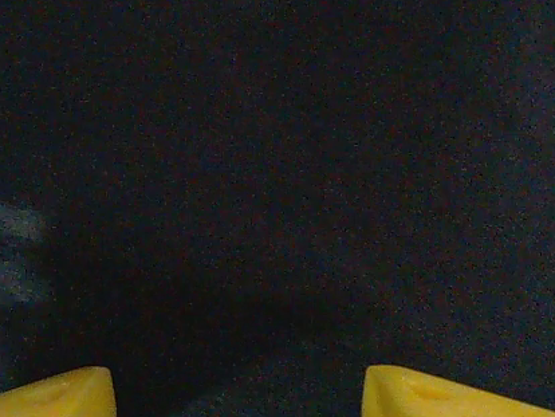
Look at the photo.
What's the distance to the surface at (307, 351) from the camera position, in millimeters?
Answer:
115 millimeters, roughly.
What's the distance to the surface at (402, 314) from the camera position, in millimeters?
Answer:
126 millimeters, roughly.
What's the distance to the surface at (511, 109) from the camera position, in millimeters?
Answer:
131 millimeters, roughly.
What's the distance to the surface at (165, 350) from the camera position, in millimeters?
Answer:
100 millimeters, roughly.
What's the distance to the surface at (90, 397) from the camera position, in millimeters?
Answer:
79 millimeters, roughly.
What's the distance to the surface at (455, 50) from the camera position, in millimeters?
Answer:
120 millimeters, roughly.
